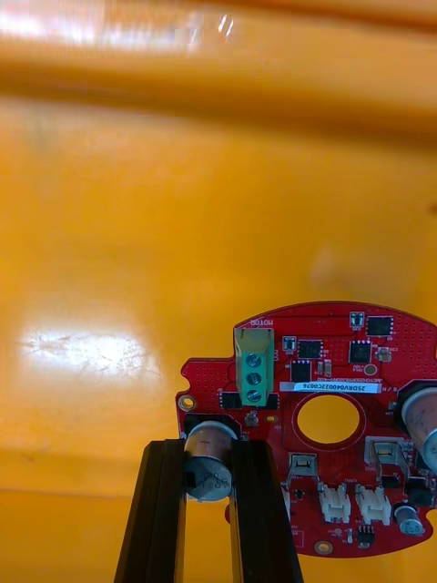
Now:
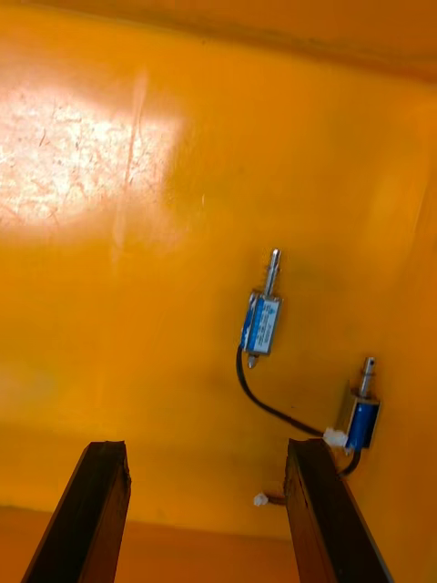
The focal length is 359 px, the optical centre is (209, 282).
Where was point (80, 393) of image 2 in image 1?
out of view
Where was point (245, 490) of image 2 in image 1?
out of view
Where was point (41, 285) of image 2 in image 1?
out of view
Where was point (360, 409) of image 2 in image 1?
out of view
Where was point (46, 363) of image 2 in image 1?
out of view
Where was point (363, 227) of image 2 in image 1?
out of view
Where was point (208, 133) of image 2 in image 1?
out of view
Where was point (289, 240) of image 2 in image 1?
out of view
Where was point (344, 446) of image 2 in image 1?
out of view
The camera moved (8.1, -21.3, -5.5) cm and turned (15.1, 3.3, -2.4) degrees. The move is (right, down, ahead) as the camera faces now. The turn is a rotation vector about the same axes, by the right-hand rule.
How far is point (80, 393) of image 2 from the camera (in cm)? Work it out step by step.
In image 1: out of view, so can't triangulate
Depth ≈ 19.8 cm
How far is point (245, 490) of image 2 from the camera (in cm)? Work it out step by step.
In image 1: out of view, so can't triangulate
Depth ≈ 21.1 cm
